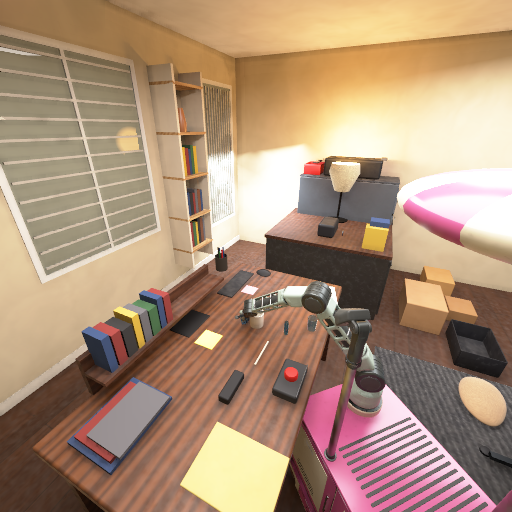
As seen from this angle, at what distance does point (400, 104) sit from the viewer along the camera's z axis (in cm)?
302.8

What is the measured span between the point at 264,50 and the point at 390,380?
384.2 centimetres

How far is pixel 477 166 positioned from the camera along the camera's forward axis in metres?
2.96

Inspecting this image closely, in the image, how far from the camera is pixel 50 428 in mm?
1783

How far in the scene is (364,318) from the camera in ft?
2.64

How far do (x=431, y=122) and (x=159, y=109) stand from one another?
2976 mm

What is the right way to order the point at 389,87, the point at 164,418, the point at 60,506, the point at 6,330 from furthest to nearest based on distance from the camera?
the point at 389,87 > the point at 6,330 > the point at 60,506 > the point at 164,418

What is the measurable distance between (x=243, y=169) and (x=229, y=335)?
323.4cm

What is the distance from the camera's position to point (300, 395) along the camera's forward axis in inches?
47.55

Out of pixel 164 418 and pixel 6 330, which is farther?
pixel 6 330

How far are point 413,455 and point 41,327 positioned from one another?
8.200 ft

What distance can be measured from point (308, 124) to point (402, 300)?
8.308 feet

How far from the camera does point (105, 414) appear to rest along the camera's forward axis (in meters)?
1.09

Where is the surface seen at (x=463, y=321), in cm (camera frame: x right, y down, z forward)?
(219.4, 69.2, 274.8)

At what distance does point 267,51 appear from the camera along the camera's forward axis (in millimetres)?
3245

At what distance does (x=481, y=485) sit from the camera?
1509mm

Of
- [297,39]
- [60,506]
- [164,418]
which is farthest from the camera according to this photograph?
[297,39]

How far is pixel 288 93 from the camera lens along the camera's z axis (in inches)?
136.77

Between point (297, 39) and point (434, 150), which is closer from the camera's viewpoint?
point (297, 39)

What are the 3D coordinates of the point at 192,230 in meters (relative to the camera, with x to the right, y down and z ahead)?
(-0.760, -0.305, 3.110)

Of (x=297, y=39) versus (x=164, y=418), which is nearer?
(x=164, y=418)

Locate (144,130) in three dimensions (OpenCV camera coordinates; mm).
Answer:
(-1061, -1194, 2474)

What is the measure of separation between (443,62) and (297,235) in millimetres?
2365
